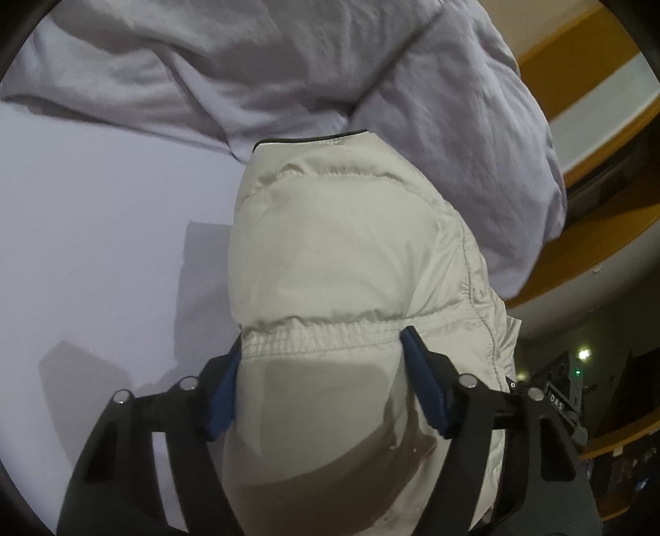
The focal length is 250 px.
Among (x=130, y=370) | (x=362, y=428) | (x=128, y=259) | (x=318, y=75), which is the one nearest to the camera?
(x=362, y=428)

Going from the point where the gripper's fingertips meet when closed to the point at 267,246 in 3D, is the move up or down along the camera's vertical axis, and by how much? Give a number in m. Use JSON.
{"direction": "up", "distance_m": 0.044}

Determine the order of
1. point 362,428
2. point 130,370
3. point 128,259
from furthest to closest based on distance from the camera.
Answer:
point 128,259, point 130,370, point 362,428

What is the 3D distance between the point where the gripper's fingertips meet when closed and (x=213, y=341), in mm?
76

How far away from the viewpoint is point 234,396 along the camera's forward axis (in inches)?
3.33

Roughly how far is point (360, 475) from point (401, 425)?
2.8cm

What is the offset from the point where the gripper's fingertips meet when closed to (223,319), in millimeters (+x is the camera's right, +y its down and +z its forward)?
(-70, -1, 25)

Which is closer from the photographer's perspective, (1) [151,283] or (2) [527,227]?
(1) [151,283]

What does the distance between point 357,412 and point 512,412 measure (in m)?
0.059

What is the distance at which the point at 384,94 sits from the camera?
26.0 centimetres

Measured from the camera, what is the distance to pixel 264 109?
0.233 m

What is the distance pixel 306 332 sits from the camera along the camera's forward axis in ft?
0.306

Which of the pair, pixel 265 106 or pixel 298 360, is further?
pixel 265 106

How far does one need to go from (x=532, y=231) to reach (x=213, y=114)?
0.518 m

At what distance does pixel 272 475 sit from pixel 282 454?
0.036ft

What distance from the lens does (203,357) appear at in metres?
0.137

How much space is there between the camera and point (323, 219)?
104 millimetres

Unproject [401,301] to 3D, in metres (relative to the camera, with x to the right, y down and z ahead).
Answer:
(0.033, 0.015, 0.111)

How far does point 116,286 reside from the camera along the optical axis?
119 mm

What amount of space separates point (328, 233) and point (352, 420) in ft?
0.246

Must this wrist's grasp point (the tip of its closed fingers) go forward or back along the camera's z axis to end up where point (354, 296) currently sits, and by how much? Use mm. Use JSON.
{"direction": "back", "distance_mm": 31}

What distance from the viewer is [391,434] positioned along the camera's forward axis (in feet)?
0.281

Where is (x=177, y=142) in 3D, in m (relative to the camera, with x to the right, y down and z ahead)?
(-0.162, -0.136, 0.210)

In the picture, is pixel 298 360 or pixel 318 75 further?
pixel 318 75

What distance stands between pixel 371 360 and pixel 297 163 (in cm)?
9.5

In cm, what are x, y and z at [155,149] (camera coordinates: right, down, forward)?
(-15.2, -10.4, 16.6)

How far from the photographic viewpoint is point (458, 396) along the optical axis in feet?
0.230
